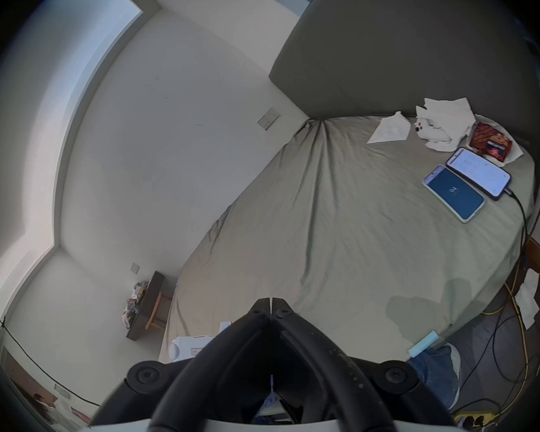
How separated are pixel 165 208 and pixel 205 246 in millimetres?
542

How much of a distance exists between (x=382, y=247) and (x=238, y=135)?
4.391 feet

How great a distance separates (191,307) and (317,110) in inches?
58.48

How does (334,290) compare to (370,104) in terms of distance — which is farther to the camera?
(370,104)

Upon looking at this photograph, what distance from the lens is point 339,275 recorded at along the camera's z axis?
0.369 metres

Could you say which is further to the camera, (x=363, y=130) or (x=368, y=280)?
(x=363, y=130)

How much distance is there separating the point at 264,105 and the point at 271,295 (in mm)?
1355

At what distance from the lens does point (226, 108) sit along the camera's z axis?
1231 millimetres

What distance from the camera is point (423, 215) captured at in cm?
27.7

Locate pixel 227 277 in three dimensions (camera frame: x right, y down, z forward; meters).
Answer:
(-0.198, 0.285, 0.792)

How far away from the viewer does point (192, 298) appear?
100.0 cm

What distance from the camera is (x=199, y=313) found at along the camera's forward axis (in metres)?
0.804

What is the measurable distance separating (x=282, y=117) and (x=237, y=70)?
543 millimetres

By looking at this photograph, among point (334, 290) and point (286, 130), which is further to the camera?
point (286, 130)

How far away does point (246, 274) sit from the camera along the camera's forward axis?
68.2 cm

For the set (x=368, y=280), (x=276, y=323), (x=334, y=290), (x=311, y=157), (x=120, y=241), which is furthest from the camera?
(x=120, y=241)

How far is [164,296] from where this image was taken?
1.540 meters

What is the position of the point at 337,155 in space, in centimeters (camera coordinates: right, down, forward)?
(27.2, -24.9, 67.4)

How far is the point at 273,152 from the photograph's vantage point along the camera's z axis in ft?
4.741

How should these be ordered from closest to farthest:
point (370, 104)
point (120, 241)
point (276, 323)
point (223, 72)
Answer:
point (276, 323), point (370, 104), point (223, 72), point (120, 241)

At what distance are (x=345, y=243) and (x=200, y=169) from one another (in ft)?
4.421

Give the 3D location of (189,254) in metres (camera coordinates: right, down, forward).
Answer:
(-0.858, 0.408, 1.761)

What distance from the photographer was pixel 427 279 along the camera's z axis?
0.212m
